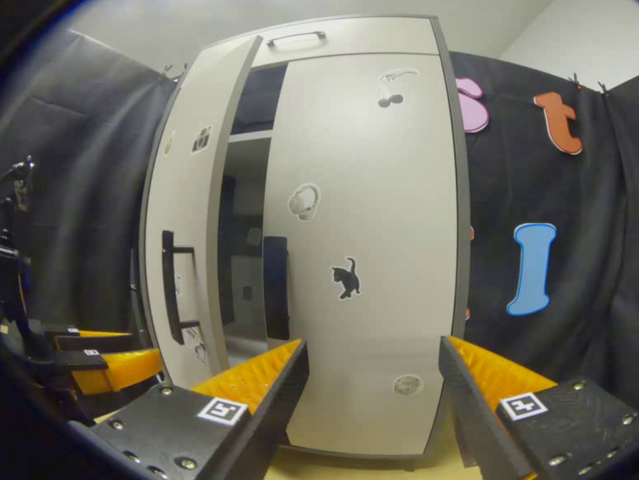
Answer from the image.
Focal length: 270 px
[request] What distance separates the spot at pixel [423, 204] from the camera? No need to be exact. Reply in plain English.
[reply] 308 mm.
[request] Is the spot at pixel [330, 333] nearer to the point the photo was taken from than the spot at pixel [227, 198]? Write 1 for yes and 0 for no.
[reply] 1
[request] Tell me the distance from the viewpoint to the spot at pixel [201, 404]. No need to be exact. Reply in plain English.
[reply] It's about 74 mm away.
[request] What depth would a depth sensor at the camera report for the spot at pixel [451, 183]? No need to be exact. Reply in plain English.
[reply] Its depth is about 295 mm.
[request] From where this photo was taken, how far away is the spot at pixel [352, 230]? No need to be exact. Reply in plain English.
[reply] Its depth is about 338 mm.
[request] Distance of the spot at pixel [356, 347] relative to the spot at pixel [423, 204]? No need to be exact. Reply in plain English.
[reply] Around 238 mm.
[request] What distance separates the spot at pixel [227, 198] from the spot at pixel [330, 333]? No need to be exact. Reply in plain English.
[reply] Roughly 489 mm.
